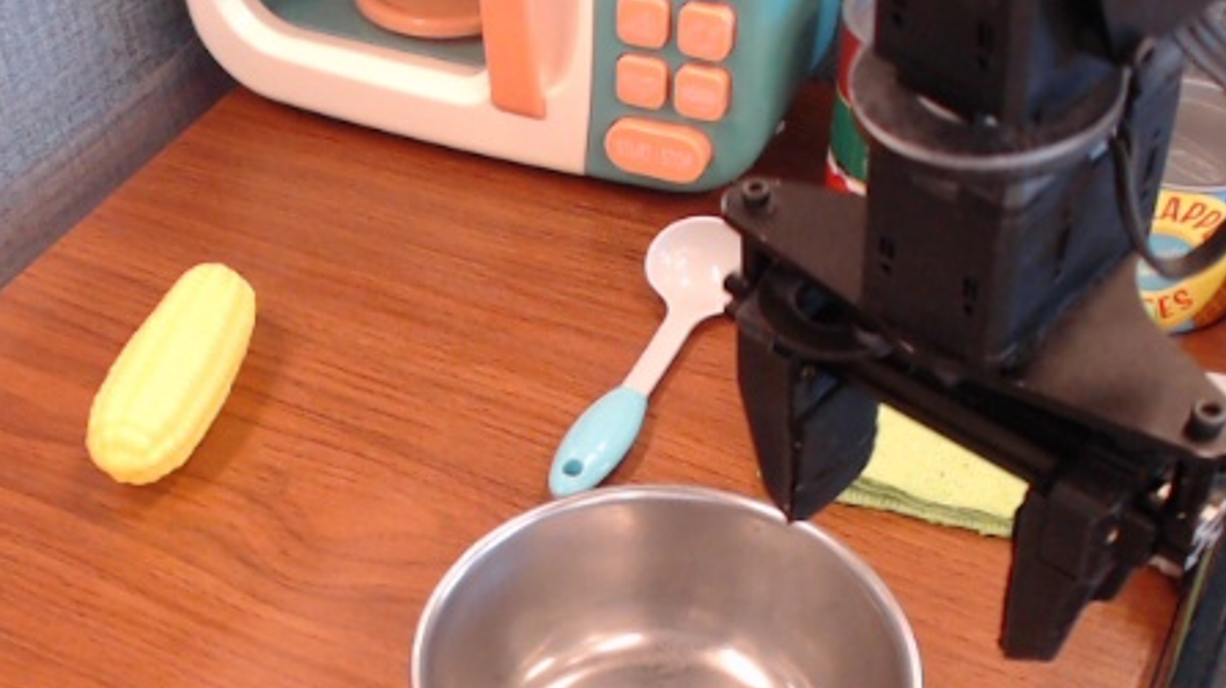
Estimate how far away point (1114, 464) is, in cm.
27.0
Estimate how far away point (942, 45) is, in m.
0.235
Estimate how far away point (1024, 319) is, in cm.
26.7
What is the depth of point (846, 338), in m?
0.304
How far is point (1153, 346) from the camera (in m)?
0.269
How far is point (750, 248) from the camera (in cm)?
31.0
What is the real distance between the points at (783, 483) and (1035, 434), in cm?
6.1
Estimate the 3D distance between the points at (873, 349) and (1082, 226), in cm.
4.8
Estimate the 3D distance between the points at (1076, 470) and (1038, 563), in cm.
2.0
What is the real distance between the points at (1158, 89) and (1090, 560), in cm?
7.5
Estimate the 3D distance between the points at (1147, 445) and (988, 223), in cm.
4.9
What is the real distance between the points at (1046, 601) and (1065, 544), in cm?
1.8
